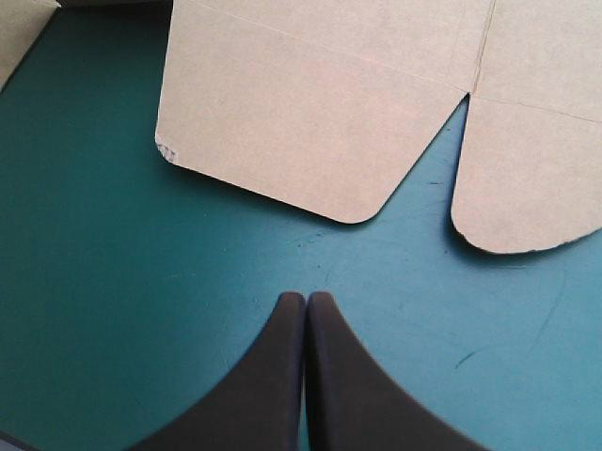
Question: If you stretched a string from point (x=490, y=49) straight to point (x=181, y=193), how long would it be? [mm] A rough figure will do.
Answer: They're about 199 millimetres apart.

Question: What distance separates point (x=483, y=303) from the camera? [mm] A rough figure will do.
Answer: Estimated at 223 millimetres.

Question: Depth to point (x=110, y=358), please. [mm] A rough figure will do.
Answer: Somewhere near 225 millimetres.

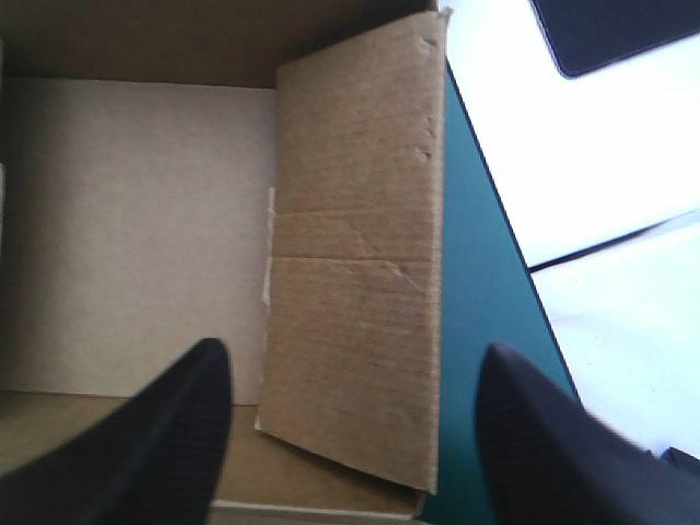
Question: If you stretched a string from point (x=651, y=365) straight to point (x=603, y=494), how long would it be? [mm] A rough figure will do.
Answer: They're about 338 millimetres apart.

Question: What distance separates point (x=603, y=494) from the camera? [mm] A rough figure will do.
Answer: Estimated at 67 millimetres.

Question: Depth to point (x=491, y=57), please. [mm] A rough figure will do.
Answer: Somewhere near 350 millimetres.

